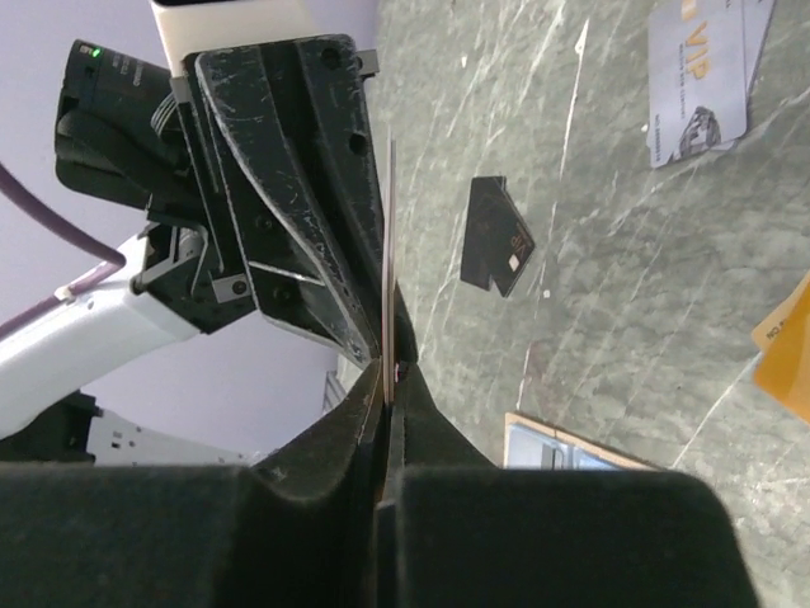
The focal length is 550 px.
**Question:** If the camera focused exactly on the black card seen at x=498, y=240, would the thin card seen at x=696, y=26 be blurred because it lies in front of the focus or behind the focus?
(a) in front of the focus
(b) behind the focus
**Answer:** a

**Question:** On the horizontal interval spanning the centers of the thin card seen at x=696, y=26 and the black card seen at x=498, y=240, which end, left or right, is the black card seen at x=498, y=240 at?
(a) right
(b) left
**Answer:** b

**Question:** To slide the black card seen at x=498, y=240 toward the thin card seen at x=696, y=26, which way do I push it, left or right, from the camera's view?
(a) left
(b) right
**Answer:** b

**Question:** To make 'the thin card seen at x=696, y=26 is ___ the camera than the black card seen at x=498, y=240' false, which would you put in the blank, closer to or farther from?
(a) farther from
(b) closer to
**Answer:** a

